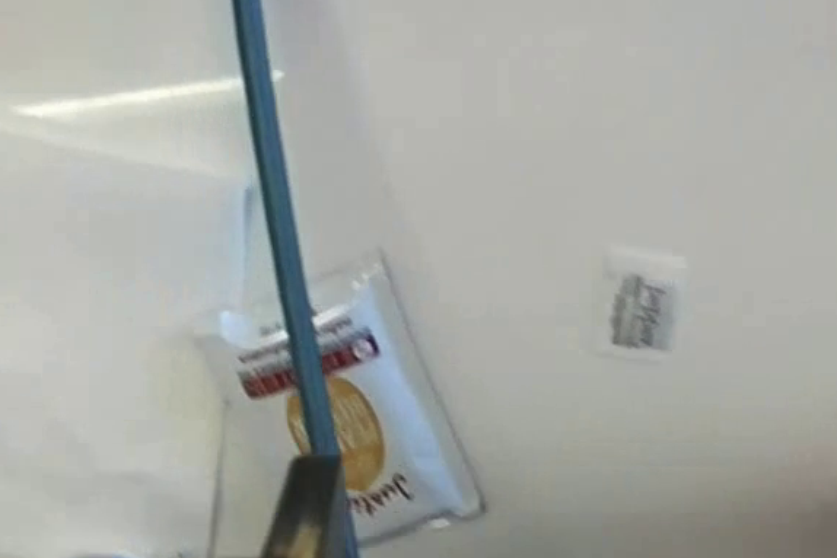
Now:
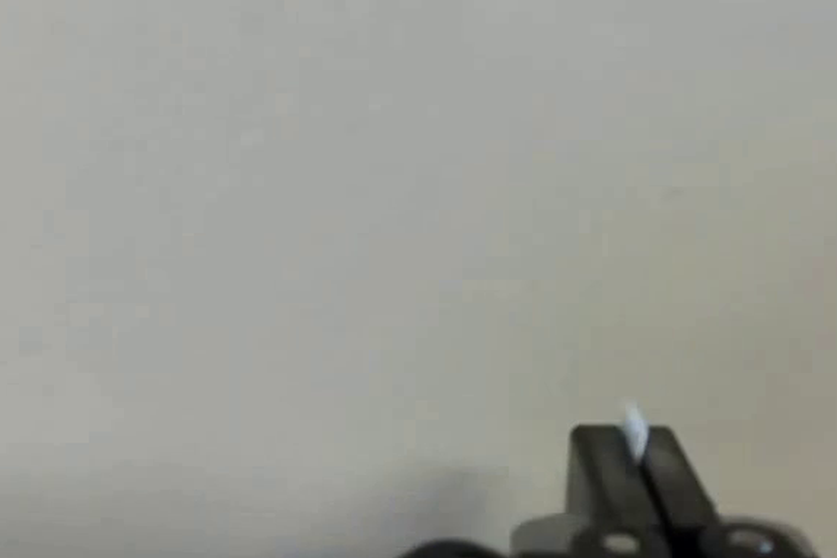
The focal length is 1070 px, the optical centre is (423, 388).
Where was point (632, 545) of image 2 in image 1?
on the gripper
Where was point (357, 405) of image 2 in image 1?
out of view
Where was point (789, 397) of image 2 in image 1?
out of view
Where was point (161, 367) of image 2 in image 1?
[727, 63]
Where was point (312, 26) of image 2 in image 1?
out of view
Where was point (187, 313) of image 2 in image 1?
[739, 26]
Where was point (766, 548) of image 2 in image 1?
on the gripper
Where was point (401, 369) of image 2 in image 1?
out of view
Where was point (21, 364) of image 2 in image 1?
[649, 79]
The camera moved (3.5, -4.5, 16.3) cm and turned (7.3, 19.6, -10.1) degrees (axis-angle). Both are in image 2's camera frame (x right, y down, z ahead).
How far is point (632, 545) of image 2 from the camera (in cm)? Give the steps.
Same point in image 1: it moves with the camera, so can't triangulate
Depth: about 12.8 cm
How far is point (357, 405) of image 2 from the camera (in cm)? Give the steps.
Same point in image 1: out of view, so can't triangulate
Depth: about 20.0 cm
